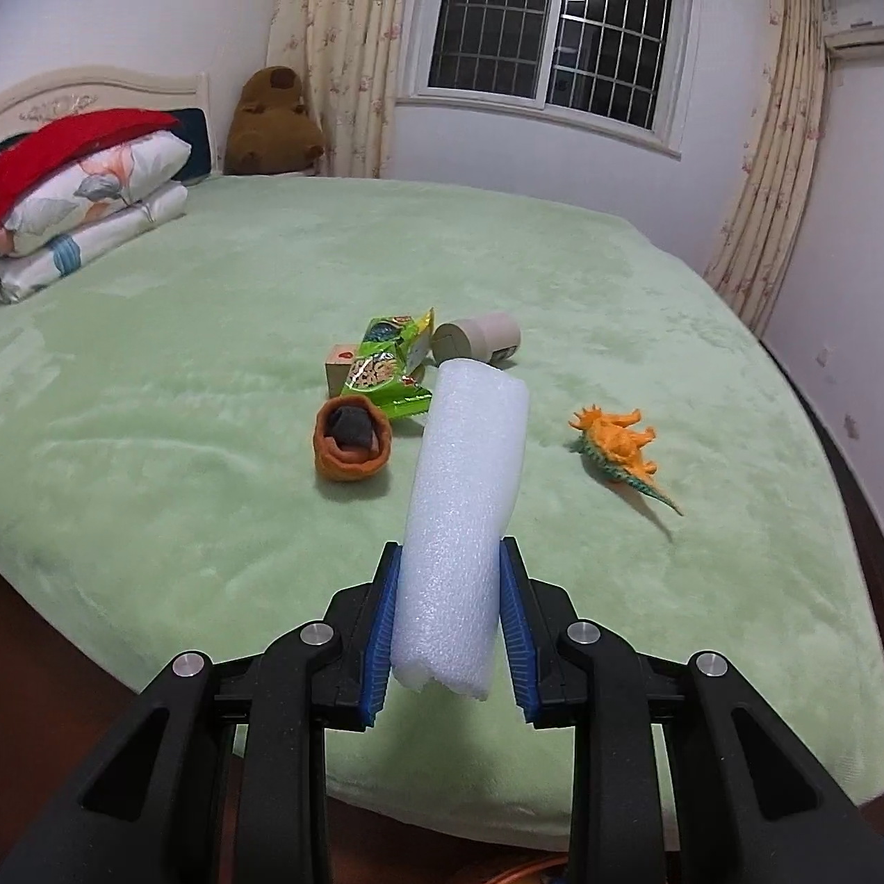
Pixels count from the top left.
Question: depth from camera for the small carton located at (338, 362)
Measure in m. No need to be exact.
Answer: about 0.33m

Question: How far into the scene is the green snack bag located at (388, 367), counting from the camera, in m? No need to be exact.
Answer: about 0.31m

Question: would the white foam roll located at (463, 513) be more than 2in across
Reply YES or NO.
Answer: NO

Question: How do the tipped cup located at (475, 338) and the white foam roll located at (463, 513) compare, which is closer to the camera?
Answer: the white foam roll

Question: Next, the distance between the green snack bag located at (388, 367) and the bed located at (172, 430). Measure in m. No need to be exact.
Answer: about 0.18m

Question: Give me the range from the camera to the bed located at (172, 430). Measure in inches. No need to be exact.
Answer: about 11in

